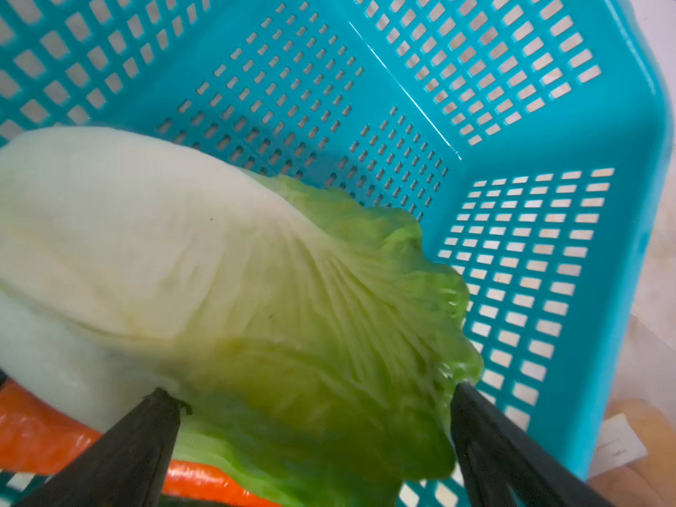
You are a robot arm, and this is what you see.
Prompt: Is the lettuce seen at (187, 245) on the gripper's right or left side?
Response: left

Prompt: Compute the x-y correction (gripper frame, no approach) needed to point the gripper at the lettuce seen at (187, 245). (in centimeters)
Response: The gripper should go 4.0 cm left and 4.4 cm up.

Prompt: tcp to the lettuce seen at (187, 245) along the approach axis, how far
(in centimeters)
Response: 2.2 cm along the approach axis.

